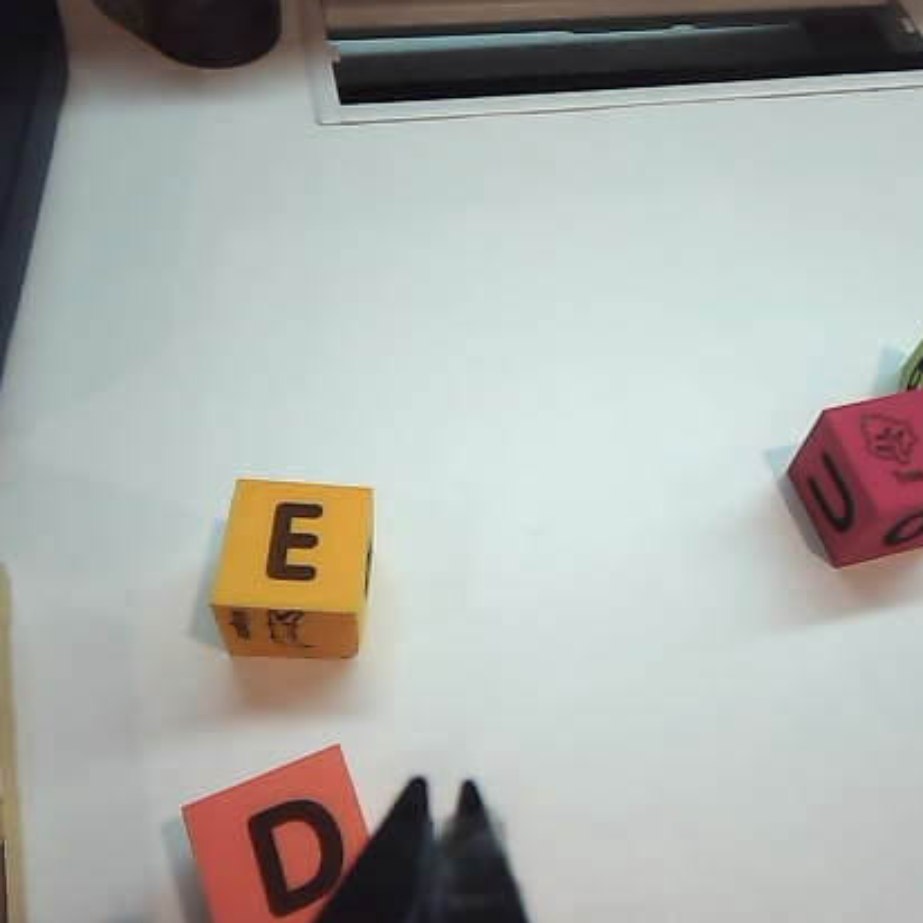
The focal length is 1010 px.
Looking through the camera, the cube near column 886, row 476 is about 408 mm away.
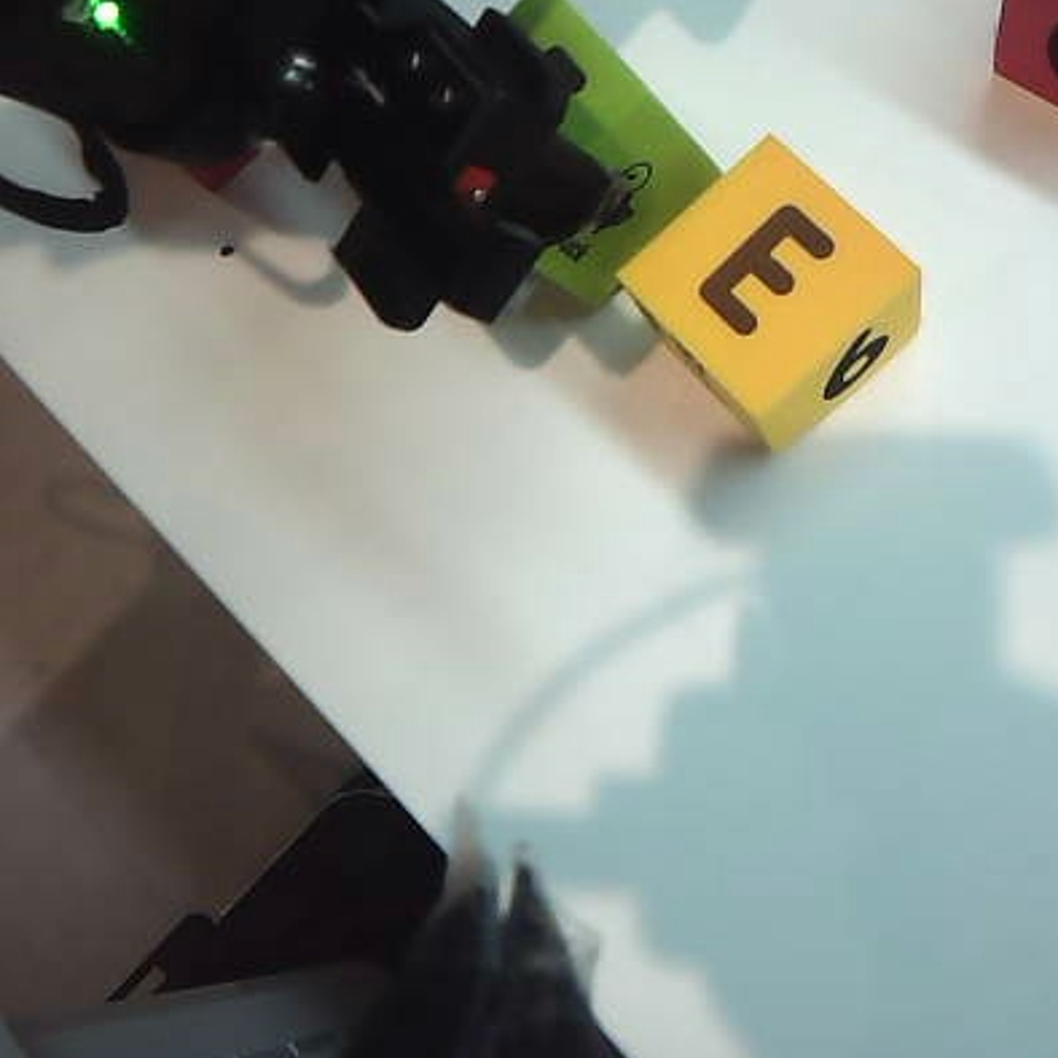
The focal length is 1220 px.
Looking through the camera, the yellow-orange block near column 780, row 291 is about 278 mm away.
